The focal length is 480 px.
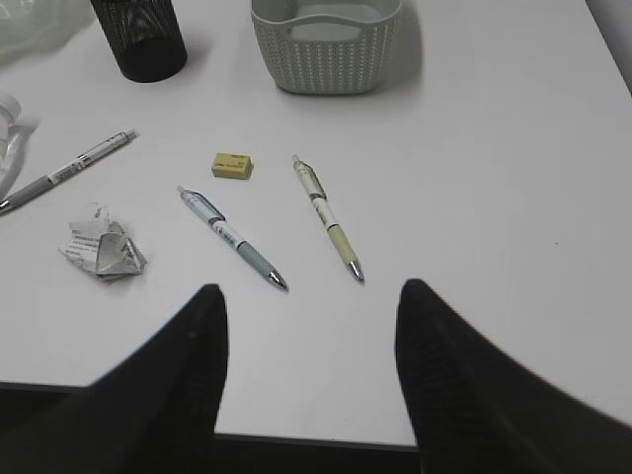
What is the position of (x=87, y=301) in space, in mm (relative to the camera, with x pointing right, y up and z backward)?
(-179, -64, -378)

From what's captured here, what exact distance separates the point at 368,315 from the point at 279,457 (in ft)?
0.370

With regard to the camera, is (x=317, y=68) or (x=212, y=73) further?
(x=212, y=73)

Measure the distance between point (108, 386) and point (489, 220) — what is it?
1.231ft

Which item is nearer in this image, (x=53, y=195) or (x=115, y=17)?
(x=53, y=195)

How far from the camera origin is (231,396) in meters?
0.329

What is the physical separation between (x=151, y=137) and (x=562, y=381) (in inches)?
16.28

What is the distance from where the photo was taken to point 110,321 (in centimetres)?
36.7

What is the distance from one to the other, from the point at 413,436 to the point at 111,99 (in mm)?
447

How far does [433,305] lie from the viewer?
103 millimetres

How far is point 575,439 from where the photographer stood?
0.199ft

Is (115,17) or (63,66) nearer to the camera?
(115,17)

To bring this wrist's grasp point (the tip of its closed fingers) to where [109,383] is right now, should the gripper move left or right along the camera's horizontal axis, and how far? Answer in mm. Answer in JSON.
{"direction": "left", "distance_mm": 32}

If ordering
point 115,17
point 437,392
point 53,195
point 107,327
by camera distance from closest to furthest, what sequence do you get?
1. point 437,392
2. point 107,327
3. point 53,195
4. point 115,17

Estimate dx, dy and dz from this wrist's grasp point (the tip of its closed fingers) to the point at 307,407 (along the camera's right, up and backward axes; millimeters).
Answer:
(-6, -99, -201)

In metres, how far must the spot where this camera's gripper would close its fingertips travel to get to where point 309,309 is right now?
0.247

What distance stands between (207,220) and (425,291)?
1.064ft

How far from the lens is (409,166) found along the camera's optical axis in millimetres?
448

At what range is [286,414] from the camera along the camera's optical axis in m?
0.320

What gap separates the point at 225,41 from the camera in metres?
0.584

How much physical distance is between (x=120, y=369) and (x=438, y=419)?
5.7 cm

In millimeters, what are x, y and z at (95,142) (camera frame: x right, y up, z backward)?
(-222, 76, -487)

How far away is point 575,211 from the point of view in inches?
16.08

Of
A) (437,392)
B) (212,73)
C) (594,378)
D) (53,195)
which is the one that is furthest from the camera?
(212,73)

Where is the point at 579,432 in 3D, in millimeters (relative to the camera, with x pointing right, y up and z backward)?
(33, -27, -63)

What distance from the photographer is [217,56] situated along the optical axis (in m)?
0.566

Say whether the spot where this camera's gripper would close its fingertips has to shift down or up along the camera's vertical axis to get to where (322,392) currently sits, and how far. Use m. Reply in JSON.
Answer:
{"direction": "down", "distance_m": 0.091}
